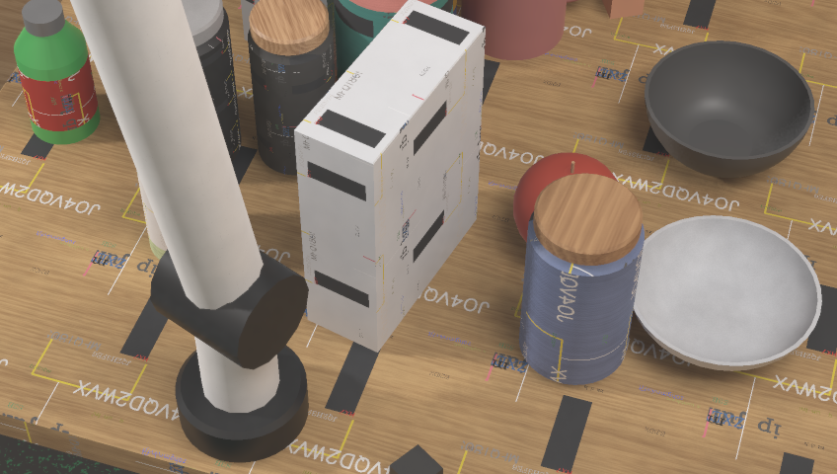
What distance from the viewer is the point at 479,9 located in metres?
1.371

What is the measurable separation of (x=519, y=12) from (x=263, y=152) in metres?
0.237

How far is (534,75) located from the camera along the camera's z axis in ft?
4.546

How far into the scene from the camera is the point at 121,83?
2.806 ft

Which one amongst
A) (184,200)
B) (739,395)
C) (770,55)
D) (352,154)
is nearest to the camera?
(184,200)

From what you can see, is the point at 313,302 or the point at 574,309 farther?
the point at 313,302

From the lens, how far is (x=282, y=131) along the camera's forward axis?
4.163 feet

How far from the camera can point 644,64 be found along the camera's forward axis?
4.576 feet

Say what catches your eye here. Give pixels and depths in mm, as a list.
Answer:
- jar (287, 72): 1221 mm

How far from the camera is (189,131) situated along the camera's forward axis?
89.5 centimetres

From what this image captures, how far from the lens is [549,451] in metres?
1.146

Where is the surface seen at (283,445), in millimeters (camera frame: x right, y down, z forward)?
(-91, 140, 1139)

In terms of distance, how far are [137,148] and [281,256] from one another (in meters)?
0.362

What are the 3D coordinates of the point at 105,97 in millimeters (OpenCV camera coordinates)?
(-253, -113, 1367)

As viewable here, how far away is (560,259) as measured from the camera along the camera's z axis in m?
1.089

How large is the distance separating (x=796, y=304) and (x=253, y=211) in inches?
16.06

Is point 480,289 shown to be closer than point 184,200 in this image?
No

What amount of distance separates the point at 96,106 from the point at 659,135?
1.443ft
